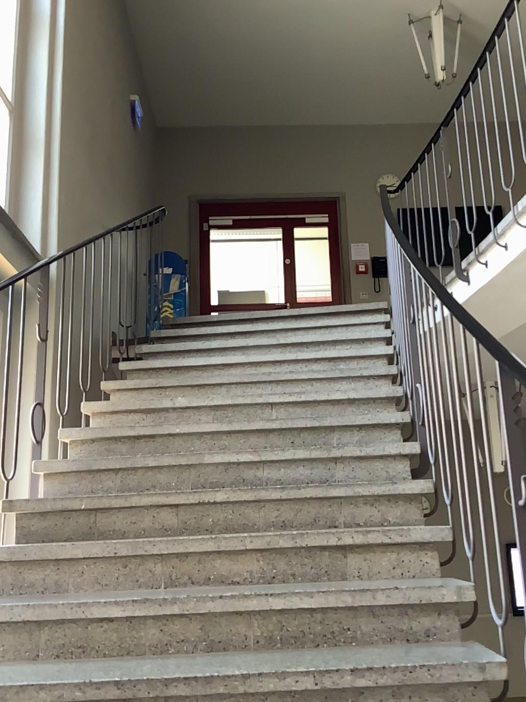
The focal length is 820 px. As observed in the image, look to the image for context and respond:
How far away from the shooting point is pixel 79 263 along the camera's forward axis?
429 centimetres

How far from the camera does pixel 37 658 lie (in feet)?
7.85

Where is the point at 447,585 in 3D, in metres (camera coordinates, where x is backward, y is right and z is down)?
(-2.42, 0.54, 0.69)

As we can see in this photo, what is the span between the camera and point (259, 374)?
14.5 ft

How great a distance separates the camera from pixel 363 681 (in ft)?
6.74

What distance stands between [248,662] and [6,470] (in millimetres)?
1410

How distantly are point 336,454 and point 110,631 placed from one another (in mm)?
1416

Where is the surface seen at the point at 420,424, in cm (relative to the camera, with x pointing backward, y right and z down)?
(-344, 67, 31)

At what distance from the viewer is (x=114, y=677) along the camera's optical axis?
6.87ft

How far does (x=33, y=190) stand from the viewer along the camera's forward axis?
4687mm

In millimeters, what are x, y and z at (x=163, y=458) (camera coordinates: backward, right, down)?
(-3632, -434, 472)

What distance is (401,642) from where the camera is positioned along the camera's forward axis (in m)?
2.31

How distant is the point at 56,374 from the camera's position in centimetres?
378

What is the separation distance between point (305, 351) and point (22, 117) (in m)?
2.11

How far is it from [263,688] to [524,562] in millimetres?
717

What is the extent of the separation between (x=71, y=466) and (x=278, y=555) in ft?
4.13

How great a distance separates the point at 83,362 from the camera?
14.0 ft

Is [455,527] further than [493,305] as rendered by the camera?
No

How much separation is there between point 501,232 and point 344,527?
197cm
